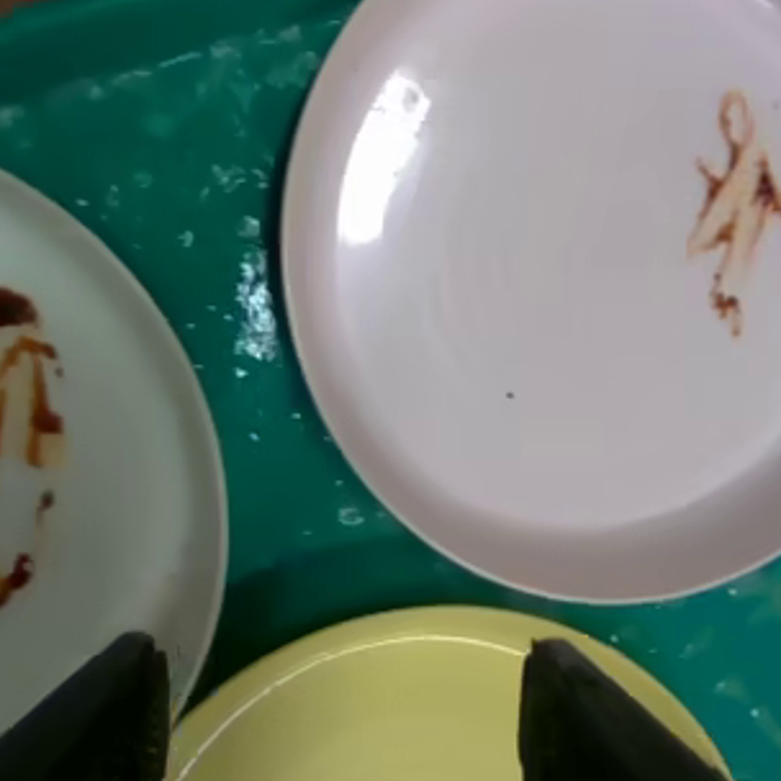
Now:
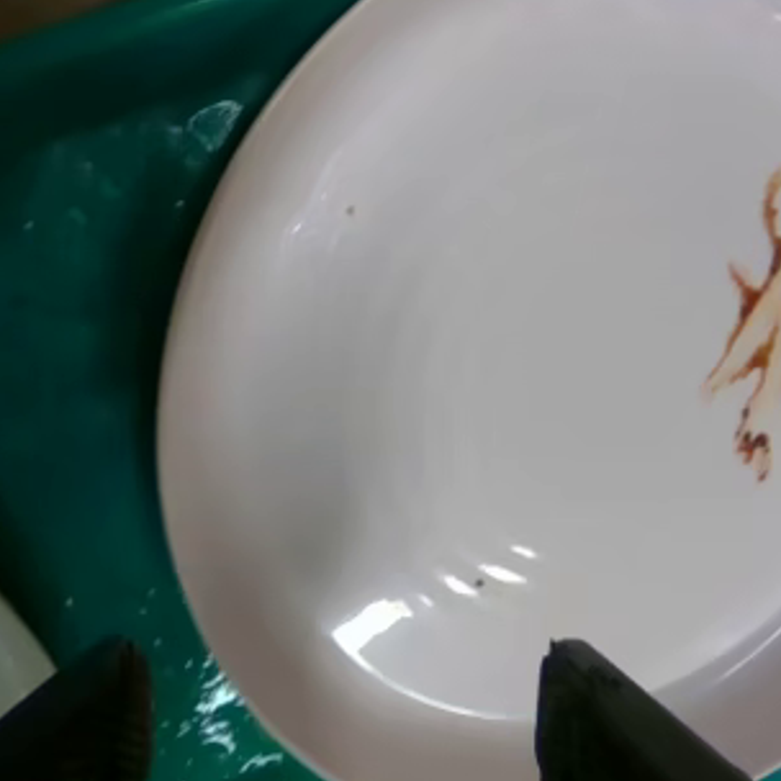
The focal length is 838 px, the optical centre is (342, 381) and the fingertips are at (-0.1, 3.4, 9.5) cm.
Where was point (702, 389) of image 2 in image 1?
[680, 252]
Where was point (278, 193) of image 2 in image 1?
[363, 85]
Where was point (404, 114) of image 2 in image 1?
[446, 35]
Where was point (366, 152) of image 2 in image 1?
[421, 60]
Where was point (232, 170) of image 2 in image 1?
[329, 64]
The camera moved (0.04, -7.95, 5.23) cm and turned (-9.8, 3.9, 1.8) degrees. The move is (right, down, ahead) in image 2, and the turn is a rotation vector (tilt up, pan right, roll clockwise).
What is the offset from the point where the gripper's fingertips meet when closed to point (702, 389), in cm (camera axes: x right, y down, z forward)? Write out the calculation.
Same point in image 1: (680, 252)
Lens distortion: small
Without the rotation = (680, 252) rotated by (9.8, -3.9, -1.8) degrees = (622, 95)
Disparity in y = 95 - 389 = -294 px
Pixels from centre = 95 - 381 = -286 px
Depth = (focal length × move down - pixels from centre × move ahead) / disparity = (838 × (-7.95) - (-286) × 5.23) / (-294) = (-6662.1 - (-1495.78)) / (-294) = -5166.32 / (-294) = 17.6 cm
Right of the camera = (x - centre x) × depth / focal length = (702 - 342) × 17.6 / 838 = 7.6 cm
Down from the camera = (y - centre y) × depth / focal length = (389 - 381) × 17.6 / 838 = 0.2 cm
Offset = (right, down, depth) - fingertips = (7.6, 0.2, 17.6) - (-0.1, 3.4, 9.5) = (7.7, -3.2, 8.1) cm
Between the fingers? no
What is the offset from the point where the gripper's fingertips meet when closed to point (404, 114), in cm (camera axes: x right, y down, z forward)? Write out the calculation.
Same point in image 1: (446, 35)
Lens distortion: small
Without the rotation = (446, 35) rotated by (9.8, -3.9, -1.8) degrees = (381, -147)
Disparity in y = -147 - 114 = -261 px
Pixels from centre = -147 - 381 = -528 px
Depth = (focal length × move down - pixels from centre × move ahead) / disparity = (838 × (-7.95) - (-528) × 5.23) / (-261) = (-6662.1 - (-2761.44)) / (-261) = -3900.66 / (-261) = 14.9 cm
Right of the camera = (x - centre x) × depth / focal length = (404 - 342) × 14.9 / 838 = 1.1 cm
Down from the camera = (y - centre y) × depth / focal length = (114 - 381) × 14.9 / 838 = -4.7 cm
Offset = (right, down, depth) - fingertips = (1.1, -4.7, 14.9) - (-0.1, 3.4, 9.5) = (1.2, -8.1, 5.4) cm
Between the fingers? no
